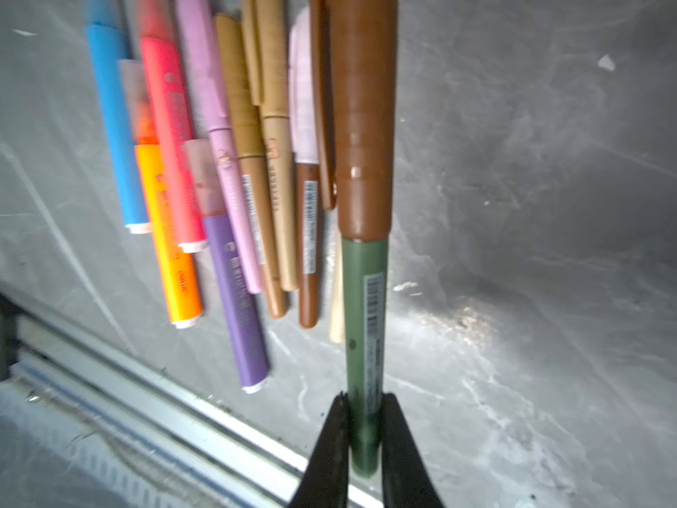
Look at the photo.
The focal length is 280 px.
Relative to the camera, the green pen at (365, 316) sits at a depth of 7 centimetres.
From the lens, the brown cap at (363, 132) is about 5 centimetres away.
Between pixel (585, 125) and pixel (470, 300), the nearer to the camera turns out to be pixel (585, 125).
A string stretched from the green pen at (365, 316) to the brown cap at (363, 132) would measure 4 centimetres.
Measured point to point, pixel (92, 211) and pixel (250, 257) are 13 centimetres apart.
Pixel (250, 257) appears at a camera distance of 15 centimetres.
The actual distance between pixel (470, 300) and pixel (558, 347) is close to 4 centimetres.
